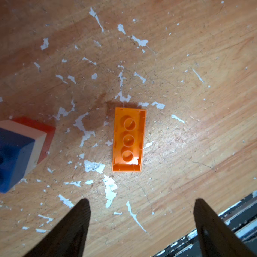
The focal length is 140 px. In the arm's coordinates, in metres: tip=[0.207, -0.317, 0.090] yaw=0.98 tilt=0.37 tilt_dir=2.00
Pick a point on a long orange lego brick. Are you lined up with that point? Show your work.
Long orange lego brick: pixel (127, 138)
Going straight down, the gripper lands at: (129, 164)
Gap right in the picture ≈ -0.002 m
Gap up in the picture ≈ 0.026 m
Picture right, in the arm's axes = (cos(yaw), sin(yaw)) = (cos(0.98), sin(0.98)) = (0.557, 0.830)
Picture up, in the arm's axes = (-sin(yaw), cos(yaw)) = (-0.830, 0.557)
Move = gap right * picture right + gap up * picture up = -0.002 * (0.557, 0.830) + 0.026 * (-0.830, 0.557) = (-0.023, 0.013) m
Target = tip + move = (0.207, -0.317) + (-0.023, 0.013) = (0.184, -0.304) m
Distance to move = sqrt((-0.023)^2 + 0.013^2) = 0.026 m
Lined up (within 0.02 m)? 0.026 >= 0.02, so no
